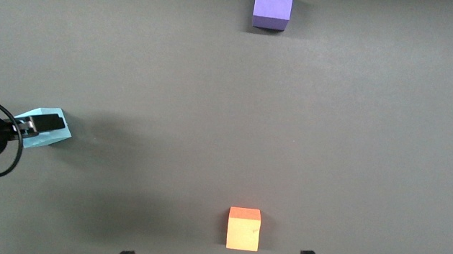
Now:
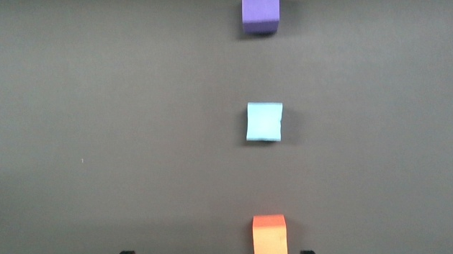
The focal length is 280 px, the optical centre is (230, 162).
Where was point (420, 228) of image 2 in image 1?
[381, 240]
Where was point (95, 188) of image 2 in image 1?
[76, 154]
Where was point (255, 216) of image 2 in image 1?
[232, 207]
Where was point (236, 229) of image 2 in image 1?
[212, 216]
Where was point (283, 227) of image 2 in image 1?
[258, 220]
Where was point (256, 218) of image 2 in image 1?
[232, 208]
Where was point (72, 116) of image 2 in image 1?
[63, 76]
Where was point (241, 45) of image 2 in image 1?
[247, 37]
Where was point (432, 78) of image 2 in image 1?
[419, 103]
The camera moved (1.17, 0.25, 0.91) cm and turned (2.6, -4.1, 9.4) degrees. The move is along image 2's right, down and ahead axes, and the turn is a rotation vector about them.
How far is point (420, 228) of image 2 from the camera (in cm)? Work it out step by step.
Same point in image 1: (381, 240)
Lens distortion: small
Without the rotation = (381, 240) rotated by (-2.6, 4.1, -9.4) degrees = (423, 229)
Disparity in x = 423 - 420 = 3 px, too small to triangulate
Depth ~ 53.3 cm
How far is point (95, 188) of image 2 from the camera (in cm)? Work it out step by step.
Same point in image 1: (76, 154)
Lens distortion: small
Without the rotation = (76, 154) rotated by (-2.6, 4.1, -9.4) degrees = (103, 190)
Disparity in x = 103 - 95 = 8 px, too small to triangulate
Depth ~ 59.2 cm
